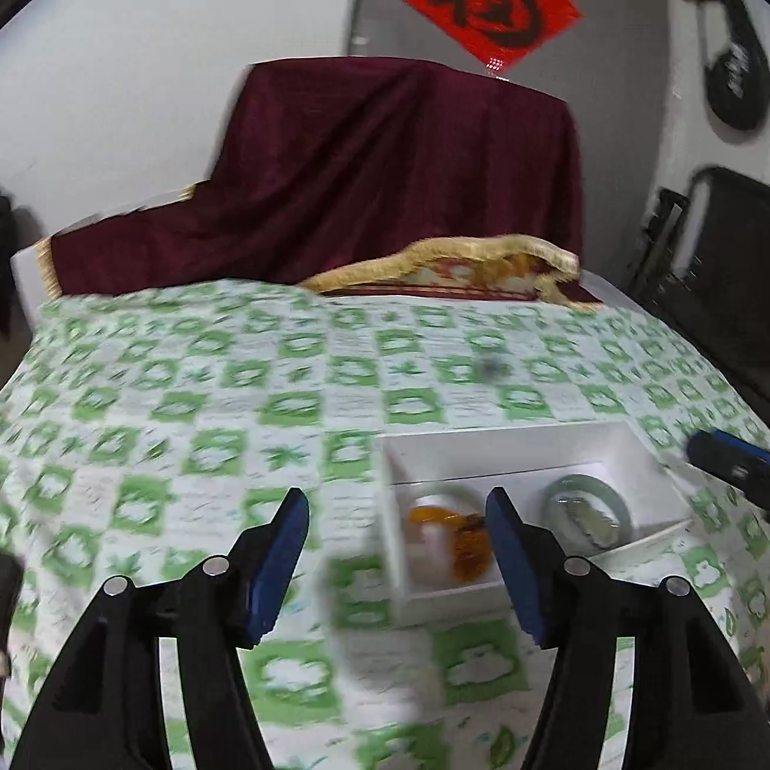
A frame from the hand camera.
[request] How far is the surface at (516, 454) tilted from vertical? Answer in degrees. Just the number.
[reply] 4
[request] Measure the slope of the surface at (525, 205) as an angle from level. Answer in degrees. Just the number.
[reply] 87
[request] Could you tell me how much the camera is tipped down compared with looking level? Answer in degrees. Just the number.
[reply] 38
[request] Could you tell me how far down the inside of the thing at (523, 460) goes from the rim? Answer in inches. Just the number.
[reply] 1.6
